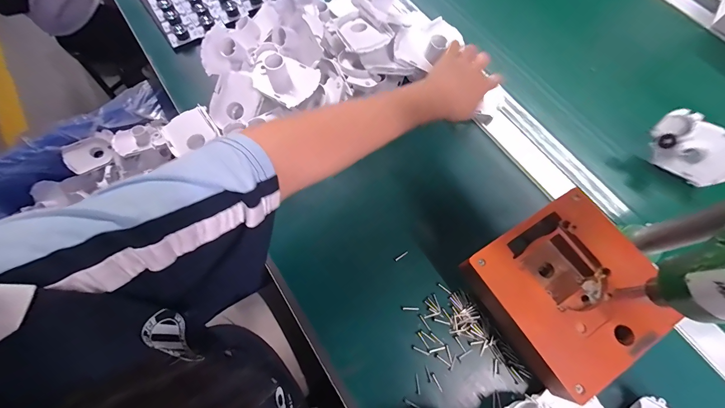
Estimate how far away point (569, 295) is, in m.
0.30
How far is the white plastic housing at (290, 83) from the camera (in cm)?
41.9
